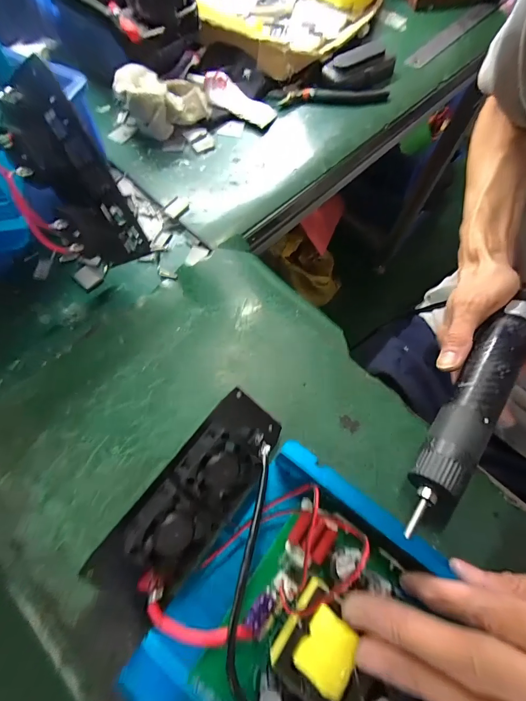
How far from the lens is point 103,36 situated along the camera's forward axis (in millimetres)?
355

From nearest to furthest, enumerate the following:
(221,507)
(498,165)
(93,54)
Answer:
(221,507)
(498,165)
(93,54)

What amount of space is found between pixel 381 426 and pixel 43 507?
10.06 inches

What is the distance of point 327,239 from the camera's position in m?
1.003

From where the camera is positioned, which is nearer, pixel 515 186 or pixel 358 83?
pixel 515 186

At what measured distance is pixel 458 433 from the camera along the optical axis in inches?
8.73

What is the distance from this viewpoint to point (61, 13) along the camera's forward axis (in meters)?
0.366

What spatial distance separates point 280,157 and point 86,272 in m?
0.261

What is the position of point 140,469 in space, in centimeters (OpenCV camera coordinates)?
(-9.0, 8.7, 23.9)

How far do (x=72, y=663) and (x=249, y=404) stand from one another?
18.8cm

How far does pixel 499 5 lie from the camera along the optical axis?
19.08 inches

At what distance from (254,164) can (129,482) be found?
35.4 centimetres

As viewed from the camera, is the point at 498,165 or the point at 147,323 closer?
the point at 147,323

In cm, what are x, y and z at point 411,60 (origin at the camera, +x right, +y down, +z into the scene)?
(20.8, -40.6, 45.6)

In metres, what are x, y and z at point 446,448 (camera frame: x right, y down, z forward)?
(0.122, 0.065, 0.217)

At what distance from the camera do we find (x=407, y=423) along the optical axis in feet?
0.870

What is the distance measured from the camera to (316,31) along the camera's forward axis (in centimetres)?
42.9

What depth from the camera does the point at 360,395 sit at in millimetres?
274

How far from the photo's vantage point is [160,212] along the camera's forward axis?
331mm

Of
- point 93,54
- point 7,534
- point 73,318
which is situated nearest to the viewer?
point 7,534

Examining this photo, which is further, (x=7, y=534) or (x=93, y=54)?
(x=93, y=54)

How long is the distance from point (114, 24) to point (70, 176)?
22.1cm

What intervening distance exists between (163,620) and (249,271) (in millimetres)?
265
